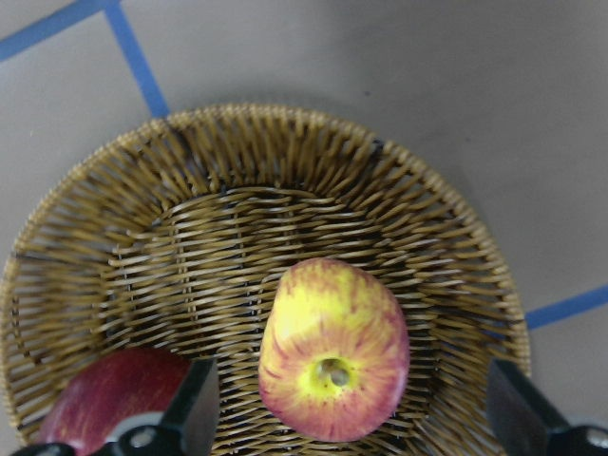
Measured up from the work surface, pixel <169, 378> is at 1.9 inches.
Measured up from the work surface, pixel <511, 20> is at 0.0 inches.
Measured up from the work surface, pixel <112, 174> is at 1.3 inches.
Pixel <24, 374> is 1.3 inches above the work surface.
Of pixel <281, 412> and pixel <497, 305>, pixel <497, 305> is lower.
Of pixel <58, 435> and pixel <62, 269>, pixel <58, 435> is higher.
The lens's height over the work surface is 9.1 inches.
